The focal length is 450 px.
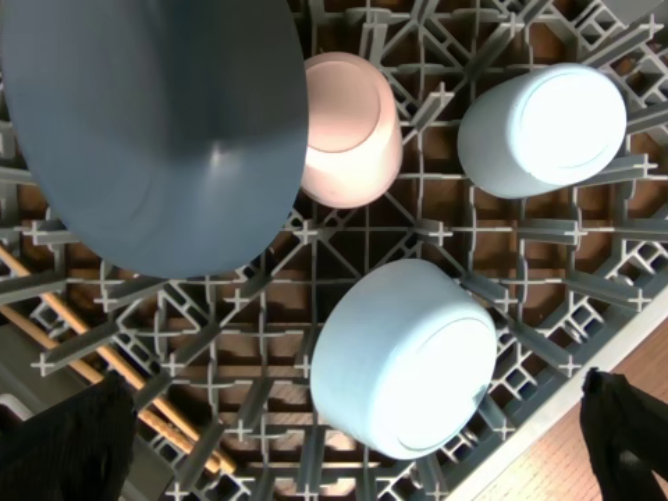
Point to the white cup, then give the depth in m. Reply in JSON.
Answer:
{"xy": [350, 128], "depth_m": 0.213}

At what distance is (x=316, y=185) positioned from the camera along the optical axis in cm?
24.6

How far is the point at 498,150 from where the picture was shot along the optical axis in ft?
0.763

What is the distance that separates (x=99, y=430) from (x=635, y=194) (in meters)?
0.372

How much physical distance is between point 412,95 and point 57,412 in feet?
0.985

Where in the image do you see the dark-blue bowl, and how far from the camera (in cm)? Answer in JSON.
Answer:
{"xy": [150, 127], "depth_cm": 20.0}

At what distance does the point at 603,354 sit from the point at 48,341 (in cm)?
40.2

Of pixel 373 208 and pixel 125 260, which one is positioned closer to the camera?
pixel 125 260

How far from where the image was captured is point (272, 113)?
0.195m

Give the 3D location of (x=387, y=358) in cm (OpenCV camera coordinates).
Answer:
(2.7, 5.4, 22.6)

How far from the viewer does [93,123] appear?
21.5cm

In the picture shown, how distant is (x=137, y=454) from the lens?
1.074ft

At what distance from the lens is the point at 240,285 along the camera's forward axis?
1.116 feet

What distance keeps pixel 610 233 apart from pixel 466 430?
7.27 inches

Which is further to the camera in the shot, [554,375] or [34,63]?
[554,375]

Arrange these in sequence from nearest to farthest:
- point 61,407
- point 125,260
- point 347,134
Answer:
1. point 61,407
2. point 347,134
3. point 125,260

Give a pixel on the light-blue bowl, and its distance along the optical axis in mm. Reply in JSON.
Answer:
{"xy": [401, 361], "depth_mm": 225}

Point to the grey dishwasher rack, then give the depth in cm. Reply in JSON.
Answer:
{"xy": [561, 265], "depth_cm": 33.8}

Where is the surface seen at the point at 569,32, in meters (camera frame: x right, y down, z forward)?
(0.168, -0.155, 0.313)

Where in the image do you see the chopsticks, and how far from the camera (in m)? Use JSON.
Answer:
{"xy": [77, 320], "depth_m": 0.331}

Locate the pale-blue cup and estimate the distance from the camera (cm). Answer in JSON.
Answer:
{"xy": [543, 128], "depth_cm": 21.2}

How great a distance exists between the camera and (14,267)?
328 mm

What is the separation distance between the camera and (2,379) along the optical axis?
29.3 cm
